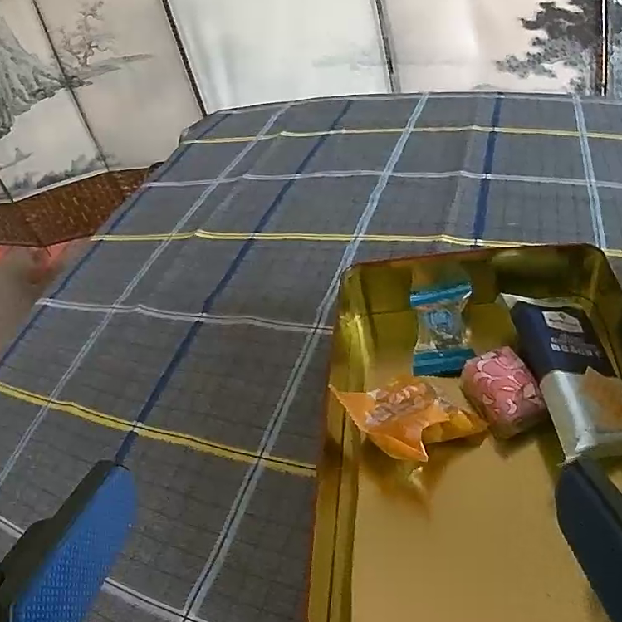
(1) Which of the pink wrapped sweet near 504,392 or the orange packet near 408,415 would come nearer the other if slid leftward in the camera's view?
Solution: the pink wrapped sweet
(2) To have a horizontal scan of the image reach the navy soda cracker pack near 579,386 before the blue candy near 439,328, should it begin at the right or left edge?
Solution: right
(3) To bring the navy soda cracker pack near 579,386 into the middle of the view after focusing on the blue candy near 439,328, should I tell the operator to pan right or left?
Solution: right
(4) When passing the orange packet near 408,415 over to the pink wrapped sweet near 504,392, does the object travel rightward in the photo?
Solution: yes
